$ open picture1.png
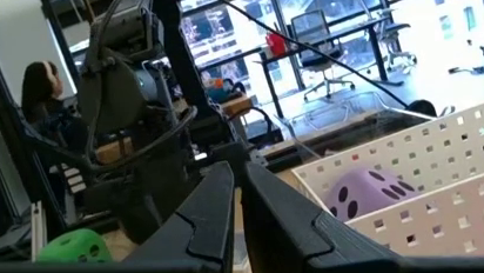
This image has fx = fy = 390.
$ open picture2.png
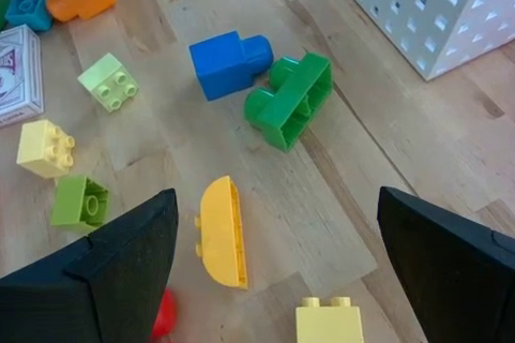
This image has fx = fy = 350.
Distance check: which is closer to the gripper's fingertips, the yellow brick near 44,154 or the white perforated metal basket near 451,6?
The white perforated metal basket
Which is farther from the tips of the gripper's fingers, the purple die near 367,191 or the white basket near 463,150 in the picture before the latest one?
The white basket
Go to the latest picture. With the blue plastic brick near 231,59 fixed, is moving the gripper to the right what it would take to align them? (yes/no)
No
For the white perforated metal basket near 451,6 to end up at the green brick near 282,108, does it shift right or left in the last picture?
Left
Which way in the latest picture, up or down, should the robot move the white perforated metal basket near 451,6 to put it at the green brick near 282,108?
Down
